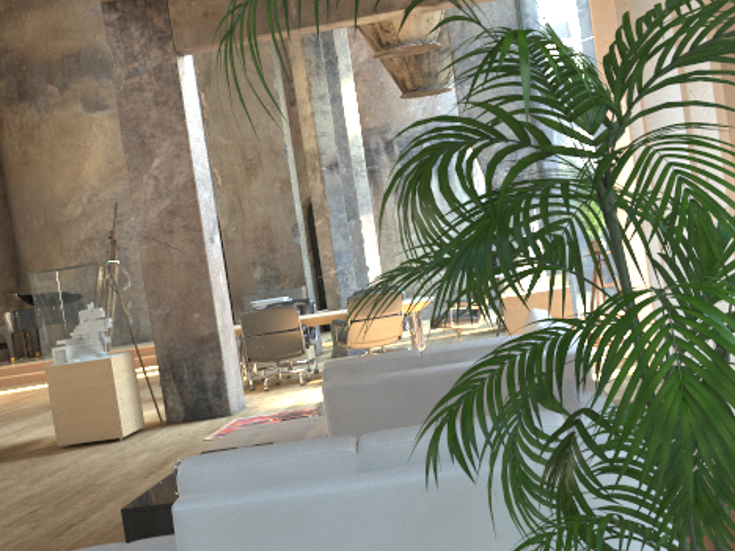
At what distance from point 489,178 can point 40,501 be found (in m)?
6.55

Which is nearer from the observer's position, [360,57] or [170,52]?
[170,52]

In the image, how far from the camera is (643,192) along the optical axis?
2.44m

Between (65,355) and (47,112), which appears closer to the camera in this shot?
(65,355)

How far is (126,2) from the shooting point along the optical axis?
41.0ft

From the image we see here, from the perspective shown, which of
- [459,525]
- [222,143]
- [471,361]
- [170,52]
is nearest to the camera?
[459,525]

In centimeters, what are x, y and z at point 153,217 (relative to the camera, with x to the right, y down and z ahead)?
(-195, -52, 1253)

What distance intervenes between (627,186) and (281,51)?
24692mm

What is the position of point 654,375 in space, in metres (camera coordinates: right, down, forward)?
(0.47, 0.17, 2.27)

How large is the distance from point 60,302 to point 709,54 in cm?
3780

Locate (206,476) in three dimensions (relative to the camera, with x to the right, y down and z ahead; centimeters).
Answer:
(-45, 57, 384)

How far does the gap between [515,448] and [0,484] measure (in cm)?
769

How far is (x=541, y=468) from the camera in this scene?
3.64m

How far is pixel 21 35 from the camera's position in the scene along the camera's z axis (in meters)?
26.6

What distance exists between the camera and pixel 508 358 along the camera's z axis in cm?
259

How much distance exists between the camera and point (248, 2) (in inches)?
107

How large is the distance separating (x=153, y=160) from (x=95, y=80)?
14.4m

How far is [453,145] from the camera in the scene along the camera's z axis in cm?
291

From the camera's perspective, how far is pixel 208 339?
12504 mm

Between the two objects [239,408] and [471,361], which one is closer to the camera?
[471,361]

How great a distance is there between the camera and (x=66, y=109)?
26.3 m

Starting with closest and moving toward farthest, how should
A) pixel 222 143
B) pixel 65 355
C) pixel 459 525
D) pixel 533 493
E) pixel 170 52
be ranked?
pixel 533 493 < pixel 459 525 < pixel 170 52 < pixel 222 143 < pixel 65 355

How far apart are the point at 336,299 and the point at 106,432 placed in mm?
7164
